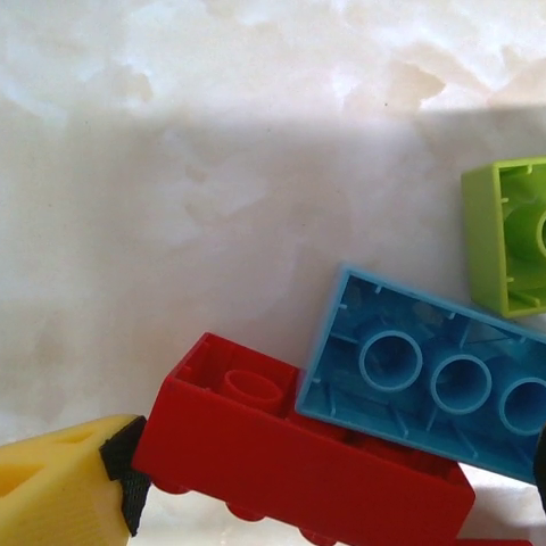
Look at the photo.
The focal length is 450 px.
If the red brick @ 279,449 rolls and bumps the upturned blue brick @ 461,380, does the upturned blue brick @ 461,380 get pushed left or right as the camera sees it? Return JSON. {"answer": "right"}
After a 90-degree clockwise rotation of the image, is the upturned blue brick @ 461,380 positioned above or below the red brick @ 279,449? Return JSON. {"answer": "below"}
